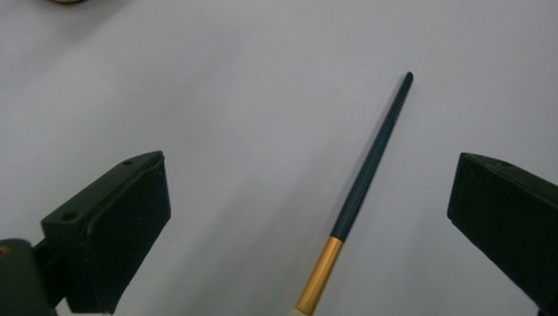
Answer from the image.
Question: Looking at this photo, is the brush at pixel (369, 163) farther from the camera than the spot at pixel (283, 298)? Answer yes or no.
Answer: yes

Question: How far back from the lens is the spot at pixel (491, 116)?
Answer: 16.7 centimetres

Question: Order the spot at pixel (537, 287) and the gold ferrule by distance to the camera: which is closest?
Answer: the spot at pixel (537, 287)

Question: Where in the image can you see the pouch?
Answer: pouch not visible

